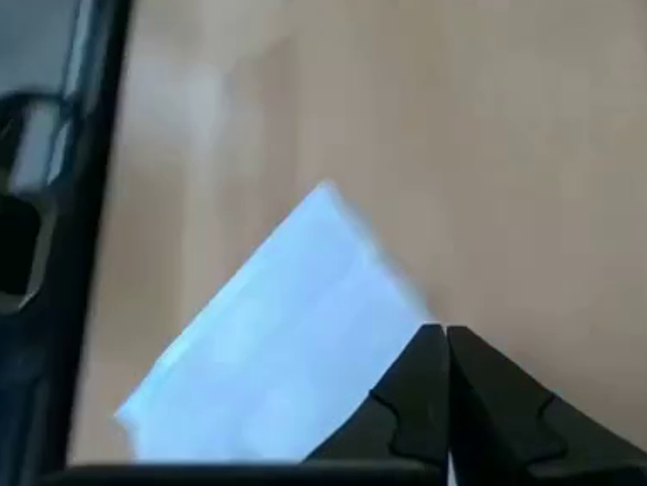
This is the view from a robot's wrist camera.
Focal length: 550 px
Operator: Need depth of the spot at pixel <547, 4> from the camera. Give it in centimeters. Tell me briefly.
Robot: Maybe 12.2cm.
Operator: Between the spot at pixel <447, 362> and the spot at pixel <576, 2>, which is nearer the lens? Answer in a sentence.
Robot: The spot at pixel <447, 362> is the nearer one.
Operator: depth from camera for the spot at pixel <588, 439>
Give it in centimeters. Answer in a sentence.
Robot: That's 6.0cm.
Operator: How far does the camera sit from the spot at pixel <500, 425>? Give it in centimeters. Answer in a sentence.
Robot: The camera is 6.6cm from the spot at pixel <500, 425>.
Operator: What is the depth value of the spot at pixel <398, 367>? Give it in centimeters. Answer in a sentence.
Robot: I'd say 8.3cm.
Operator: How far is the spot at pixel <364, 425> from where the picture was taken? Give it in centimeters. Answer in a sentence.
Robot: Its depth is about 6.6cm.
